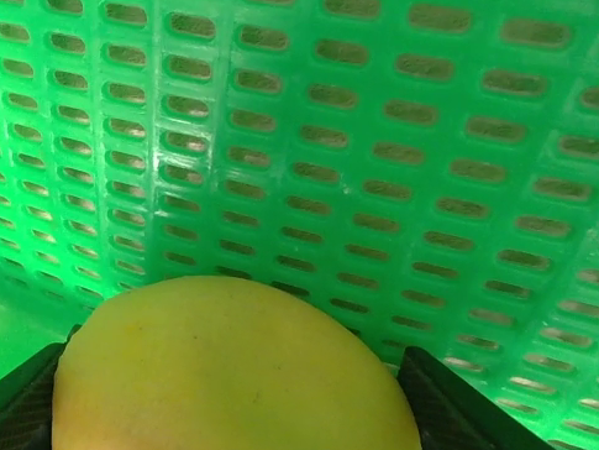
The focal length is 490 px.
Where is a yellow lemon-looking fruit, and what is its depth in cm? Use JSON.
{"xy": [210, 391], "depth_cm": 7.0}
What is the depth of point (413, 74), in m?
0.069
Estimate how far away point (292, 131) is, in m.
0.080
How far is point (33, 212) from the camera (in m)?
0.113
